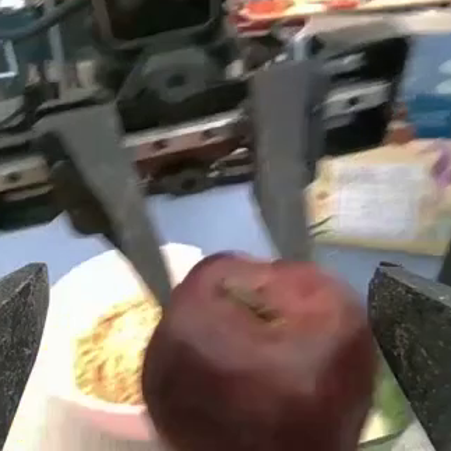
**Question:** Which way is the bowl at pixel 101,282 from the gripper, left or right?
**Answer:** left

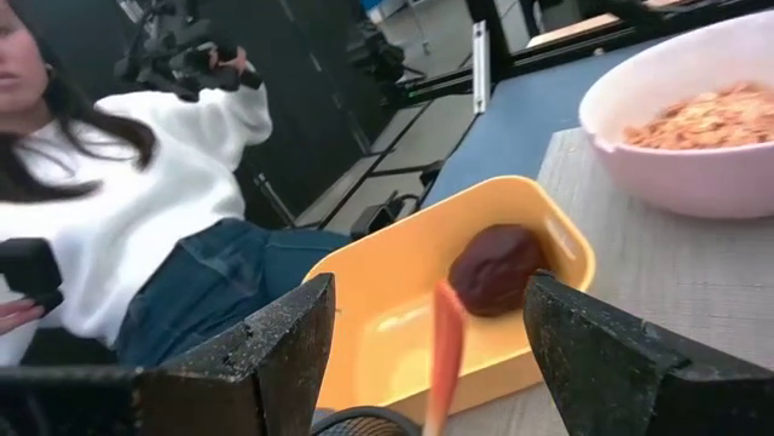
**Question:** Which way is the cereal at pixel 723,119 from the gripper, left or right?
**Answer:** right

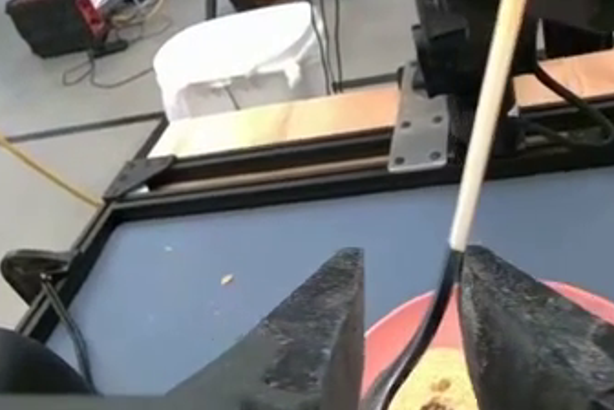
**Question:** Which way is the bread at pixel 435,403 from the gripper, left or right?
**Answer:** right

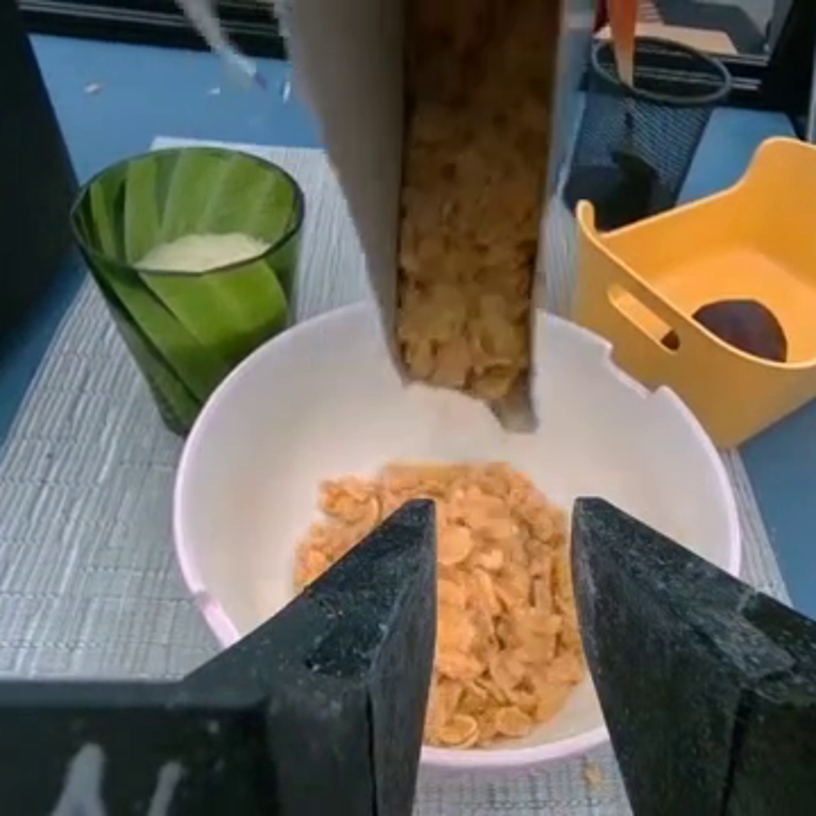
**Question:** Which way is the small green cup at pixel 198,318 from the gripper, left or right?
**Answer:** left

